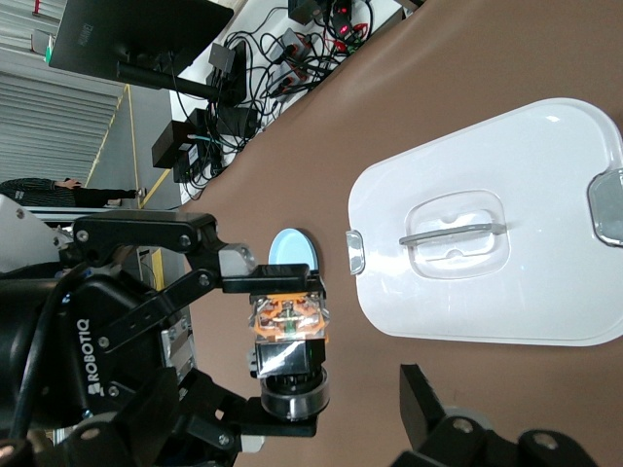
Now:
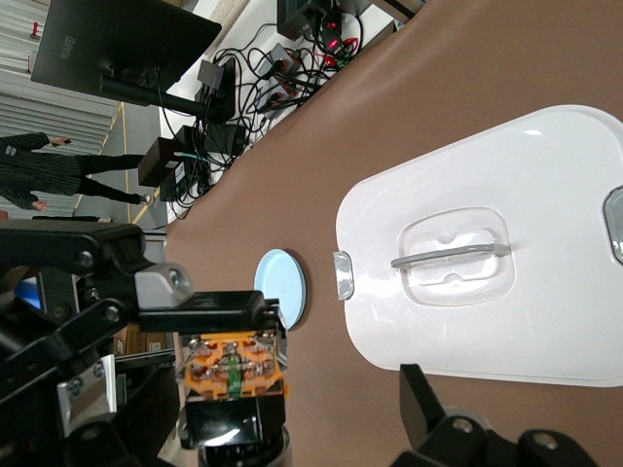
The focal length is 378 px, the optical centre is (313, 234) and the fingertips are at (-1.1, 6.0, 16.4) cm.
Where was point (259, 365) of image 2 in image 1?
[308, 317]
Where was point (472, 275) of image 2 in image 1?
[472, 251]
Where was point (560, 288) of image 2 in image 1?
[548, 262]
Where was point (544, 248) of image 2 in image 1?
[535, 227]
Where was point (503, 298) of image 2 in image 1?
[499, 271]
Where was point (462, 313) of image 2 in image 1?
[462, 285]
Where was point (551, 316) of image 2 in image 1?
[540, 286]
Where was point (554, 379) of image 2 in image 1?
[541, 341]
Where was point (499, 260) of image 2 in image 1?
[496, 237]
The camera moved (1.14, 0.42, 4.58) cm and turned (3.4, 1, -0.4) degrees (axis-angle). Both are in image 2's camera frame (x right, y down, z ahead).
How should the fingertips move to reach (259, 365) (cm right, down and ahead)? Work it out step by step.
In image 1: (308, 317)
Lens distortion: small
Without the rotation = (308, 317) rotated by (-3.4, -1, 0.4) degrees = (301, 341)
Shift in x = 301 - 259 = 42 px
Pixels from centre = 301 - 313 = -12 px
Depth = (focal length × move right - pixels from centre × move ahead) / shift = (378 × 1.14 - (-12) × 4.58) / 42 = (430.92 - (-54.96)) / 42 = 485.88 / 42 = 11.6 cm
Right of the camera = (x - centre x) × depth / focal length = (259 - 313) × 11.6 / 378 = -1.7 cm
Down from the camera = (y - centre y) × depth / focal length = (365 - 234) × 11.6 / 378 = 4.0 cm
From the fingertips = (right, down, depth) - fingertips = (-1.7, 4.0, 11.6) - (-1.1, 6.0, 16.4) = (-0.6, -2.0, -4.8) cm
If I closed now, would that point be between the fingertips? no
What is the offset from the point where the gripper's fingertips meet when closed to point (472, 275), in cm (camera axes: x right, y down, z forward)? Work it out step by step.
In image 1: (472, 251)
Lens distortion: small
Without the rotation = (472, 251) rotated by (-3.4, -1, 0.4) degrees = (465, 274)
Shift in x = 465 - 472 = -7 px, too small to triangulate
Estimated depth ≈ 37.1 cm
Right of the camera = (x - centre x) × depth / focal length = (472 - 313) × 37.1 / 378 = 15.6 cm
Down from the camera = (y - centre y) × depth / focal length = (275 - 234) × 37.1 / 378 = 4.0 cm
From the fingertips = (right, down, depth) - fingertips = (15.6, 4.0, 37.1) - (-1.1, 6.0, 16.4) = (16.7, -2.0, 20.7) cm
If I closed now, would that point be between the fingertips? no
